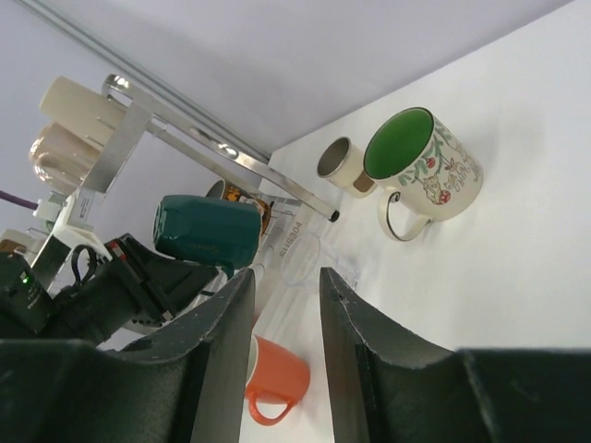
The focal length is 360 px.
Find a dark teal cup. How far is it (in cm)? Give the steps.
Location: (201, 230)
Edge pixels: (154, 228), (257, 243)
Size in pixels = √((257 − 154)² + (243 − 228)²) = 104 px
True size ≈ 11.8 cm
Depth = focal length × true size / size in pixels = 360 × 11.8 / 104 = 40.8 cm
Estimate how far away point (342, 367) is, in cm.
8.4
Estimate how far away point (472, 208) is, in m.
0.43
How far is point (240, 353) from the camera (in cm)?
10.5
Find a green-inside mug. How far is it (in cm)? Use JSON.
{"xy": [416, 159], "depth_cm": 38.9}
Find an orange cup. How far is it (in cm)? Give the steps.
Location: (278, 377)
Edge pixels: (273, 425), (281, 347)
Size in pixels = √((281 − 273)² + (425 − 347)²) = 78 px
True size ≈ 9.5 cm
Depth = focal length × true size / size in pixels = 360 × 9.5 / 78 = 43.8 cm
